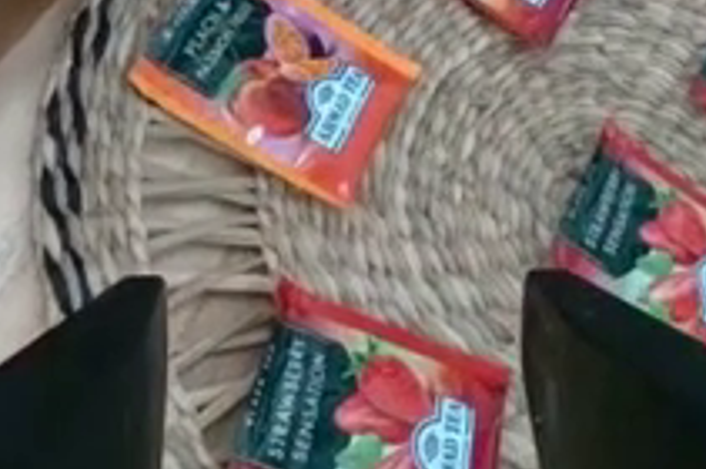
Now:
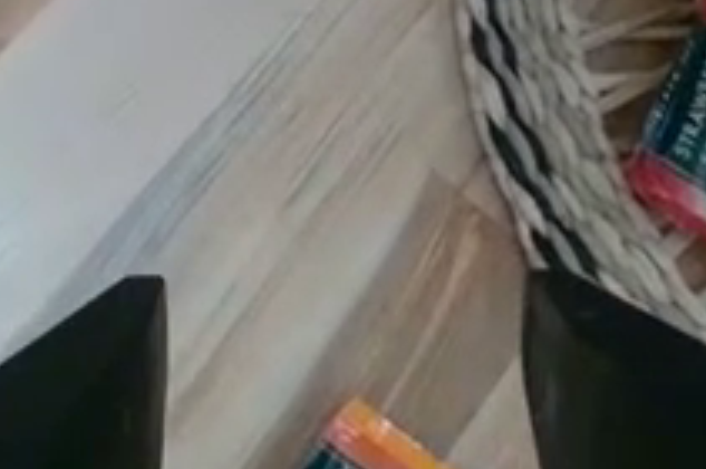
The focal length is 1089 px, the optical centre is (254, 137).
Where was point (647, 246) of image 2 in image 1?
out of view
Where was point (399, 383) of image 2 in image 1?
out of view
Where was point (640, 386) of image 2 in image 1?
on the gripper
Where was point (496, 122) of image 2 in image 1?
hidden
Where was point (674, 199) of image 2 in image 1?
out of view
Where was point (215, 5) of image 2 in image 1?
out of view
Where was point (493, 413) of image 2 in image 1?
out of view
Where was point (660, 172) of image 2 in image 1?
out of view
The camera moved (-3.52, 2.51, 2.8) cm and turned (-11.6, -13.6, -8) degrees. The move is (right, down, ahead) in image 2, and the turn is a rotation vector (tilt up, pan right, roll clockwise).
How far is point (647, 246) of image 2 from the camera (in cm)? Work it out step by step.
Same point in image 1: out of view, so can't triangulate
Depth by eye ≈ 24.9 cm
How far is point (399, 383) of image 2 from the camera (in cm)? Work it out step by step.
Same point in image 1: out of view, so can't triangulate
Depth by eye ≈ 23.6 cm
